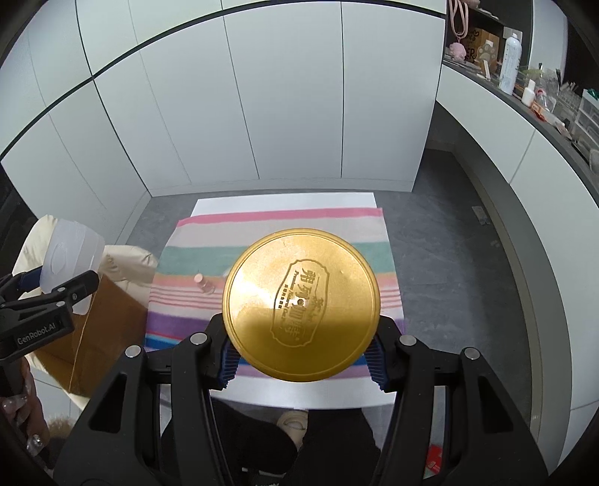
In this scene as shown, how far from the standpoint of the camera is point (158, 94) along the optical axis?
2.789 ft

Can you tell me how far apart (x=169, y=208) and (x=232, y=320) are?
1.566 m

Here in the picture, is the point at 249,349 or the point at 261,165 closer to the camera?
the point at 249,349

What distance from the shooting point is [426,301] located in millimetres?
872

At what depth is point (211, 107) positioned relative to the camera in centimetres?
93.7

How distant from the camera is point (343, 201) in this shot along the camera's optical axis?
62.6 cm

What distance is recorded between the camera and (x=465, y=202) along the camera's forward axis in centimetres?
119.3

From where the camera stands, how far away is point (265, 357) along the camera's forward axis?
0.070m

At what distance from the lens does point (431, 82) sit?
0.728 meters

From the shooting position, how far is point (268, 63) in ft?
2.507

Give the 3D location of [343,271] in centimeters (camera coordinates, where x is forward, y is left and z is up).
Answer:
(8.0, -1.5, -1.2)

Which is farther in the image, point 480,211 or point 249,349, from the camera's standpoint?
point 480,211

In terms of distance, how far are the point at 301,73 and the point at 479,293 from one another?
1.298 m

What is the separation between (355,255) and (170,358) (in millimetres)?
80

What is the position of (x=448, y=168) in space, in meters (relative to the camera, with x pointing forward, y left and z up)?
(1.406, -1.099, 0.507)

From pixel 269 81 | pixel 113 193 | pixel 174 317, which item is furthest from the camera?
pixel 113 193

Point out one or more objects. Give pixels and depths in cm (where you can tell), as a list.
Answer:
- gold-lidded jar (300,304): 7.6 cm
- small clear bottle (204,284)

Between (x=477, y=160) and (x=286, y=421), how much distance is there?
6.086 ft
